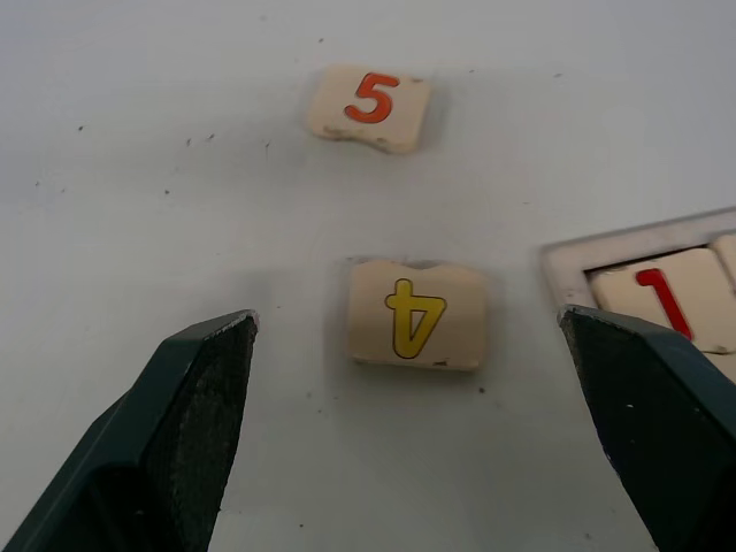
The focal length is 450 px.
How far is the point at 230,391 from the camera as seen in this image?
0.085 meters

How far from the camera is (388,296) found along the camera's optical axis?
120 mm

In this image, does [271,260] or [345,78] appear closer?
[271,260]

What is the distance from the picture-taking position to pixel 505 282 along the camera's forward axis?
0.413 feet

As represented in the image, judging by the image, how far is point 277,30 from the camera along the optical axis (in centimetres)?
16.2

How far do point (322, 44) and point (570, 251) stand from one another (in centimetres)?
11.0

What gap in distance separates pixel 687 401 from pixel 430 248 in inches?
3.01

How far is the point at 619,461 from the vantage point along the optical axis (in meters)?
0.079

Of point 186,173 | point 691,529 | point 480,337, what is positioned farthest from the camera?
point 186,173

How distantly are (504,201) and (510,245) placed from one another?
0.047ft

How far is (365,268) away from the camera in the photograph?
0.409 feet

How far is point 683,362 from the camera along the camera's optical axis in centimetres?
6.8

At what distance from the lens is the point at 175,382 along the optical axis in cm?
6.6

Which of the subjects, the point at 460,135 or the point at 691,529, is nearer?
the point at 691,529

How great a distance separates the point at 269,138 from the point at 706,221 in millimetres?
133

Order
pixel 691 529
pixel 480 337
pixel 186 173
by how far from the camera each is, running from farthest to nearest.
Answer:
pixel 186 173
pixel 480 337
pixel 691 529

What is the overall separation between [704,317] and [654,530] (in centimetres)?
6.9

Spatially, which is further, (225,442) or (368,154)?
(368,154)

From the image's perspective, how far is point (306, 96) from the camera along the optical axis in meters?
0.151

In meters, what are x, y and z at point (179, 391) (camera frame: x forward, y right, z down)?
(0.065, -0.027, 0.017)

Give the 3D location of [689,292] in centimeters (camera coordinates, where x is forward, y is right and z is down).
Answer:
(11.8, 8.5, 0.5)

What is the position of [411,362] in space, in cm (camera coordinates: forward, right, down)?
(11.3, 1.1, 2.2)

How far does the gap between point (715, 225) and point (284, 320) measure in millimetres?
125
